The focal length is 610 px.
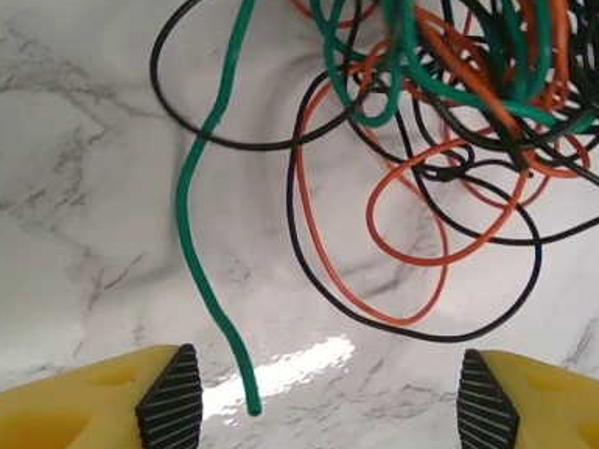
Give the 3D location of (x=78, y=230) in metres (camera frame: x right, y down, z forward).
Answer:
(-0.053, 0.001, 0.148)

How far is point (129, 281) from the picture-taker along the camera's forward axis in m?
0.15

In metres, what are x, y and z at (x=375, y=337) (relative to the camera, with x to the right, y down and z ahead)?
(0.024, 0.036, 0.194)

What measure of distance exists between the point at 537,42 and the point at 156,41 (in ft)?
0.30

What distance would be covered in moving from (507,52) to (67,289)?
119mm

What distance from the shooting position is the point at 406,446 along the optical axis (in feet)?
0.66

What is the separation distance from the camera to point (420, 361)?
0.20m

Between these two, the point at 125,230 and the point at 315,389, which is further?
the point at 315,389

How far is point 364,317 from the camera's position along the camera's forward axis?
18.8 centimetres

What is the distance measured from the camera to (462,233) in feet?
0.69

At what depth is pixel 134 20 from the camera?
0.15 meters

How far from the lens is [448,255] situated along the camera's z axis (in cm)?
18.9

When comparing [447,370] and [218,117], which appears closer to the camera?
[218,117]

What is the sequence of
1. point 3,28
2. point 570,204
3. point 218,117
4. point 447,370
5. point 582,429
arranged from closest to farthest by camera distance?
point 582,429 → point 3,28 → point 218,117 → point 447,370 → point 570,204

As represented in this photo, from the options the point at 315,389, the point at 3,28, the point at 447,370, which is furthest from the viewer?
the point at 447,370

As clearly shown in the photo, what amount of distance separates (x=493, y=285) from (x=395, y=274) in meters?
0.05

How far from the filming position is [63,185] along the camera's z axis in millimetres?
145

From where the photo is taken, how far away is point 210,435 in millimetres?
168

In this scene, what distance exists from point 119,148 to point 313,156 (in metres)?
0.06

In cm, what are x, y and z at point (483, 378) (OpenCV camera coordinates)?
(2.7, 2.2, 8.8)

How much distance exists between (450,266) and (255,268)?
0.242ft

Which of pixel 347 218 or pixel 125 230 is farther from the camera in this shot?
pixel 347 218
